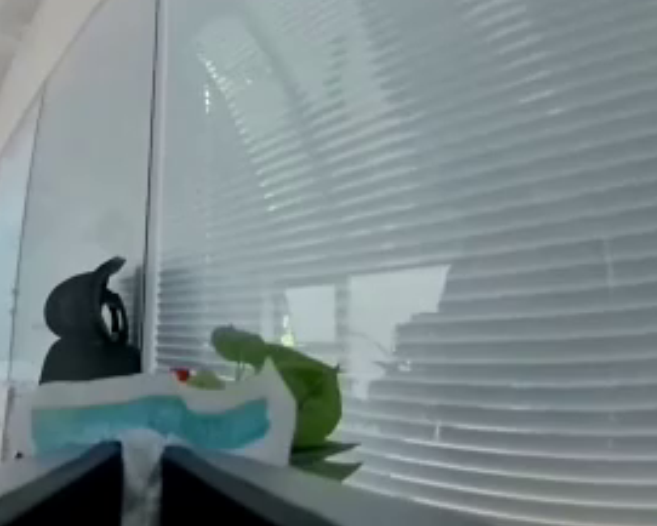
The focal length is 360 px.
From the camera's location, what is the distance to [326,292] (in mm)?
537

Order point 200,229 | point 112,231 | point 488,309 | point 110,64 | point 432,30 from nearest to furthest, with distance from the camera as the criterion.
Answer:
point 488,309
point 432,30
point 200,229
point 112,231
point 110,64

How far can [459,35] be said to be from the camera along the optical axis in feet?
1.578

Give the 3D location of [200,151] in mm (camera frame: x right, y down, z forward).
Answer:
(-249, -235, 709)

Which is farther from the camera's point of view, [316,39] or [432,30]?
[316,39]

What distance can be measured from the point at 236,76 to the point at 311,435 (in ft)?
2.213

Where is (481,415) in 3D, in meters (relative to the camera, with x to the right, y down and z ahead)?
(0.178, 0.163, 0.419)

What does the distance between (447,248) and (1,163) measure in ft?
9.635

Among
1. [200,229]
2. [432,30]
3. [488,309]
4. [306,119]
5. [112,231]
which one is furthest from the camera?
[112,231]

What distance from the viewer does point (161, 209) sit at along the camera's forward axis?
0.749 metres

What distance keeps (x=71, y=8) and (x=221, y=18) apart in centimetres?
142.6

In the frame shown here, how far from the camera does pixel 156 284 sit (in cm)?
72.2

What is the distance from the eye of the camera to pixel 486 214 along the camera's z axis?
45.0 centimetres

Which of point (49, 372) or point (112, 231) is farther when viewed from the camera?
point (112, 231)

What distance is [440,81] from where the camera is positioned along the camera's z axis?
49.2 centimetres

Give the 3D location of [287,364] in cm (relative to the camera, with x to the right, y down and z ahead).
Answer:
(-2.7, 7.5, 27.1)

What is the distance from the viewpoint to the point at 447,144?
0.481 metres

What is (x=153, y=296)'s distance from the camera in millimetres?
717

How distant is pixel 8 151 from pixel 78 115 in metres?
1.415

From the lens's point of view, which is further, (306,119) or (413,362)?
(306,119)

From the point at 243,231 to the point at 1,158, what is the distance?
2657 millimetres

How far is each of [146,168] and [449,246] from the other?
692mm

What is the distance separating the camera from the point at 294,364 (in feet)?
0.892
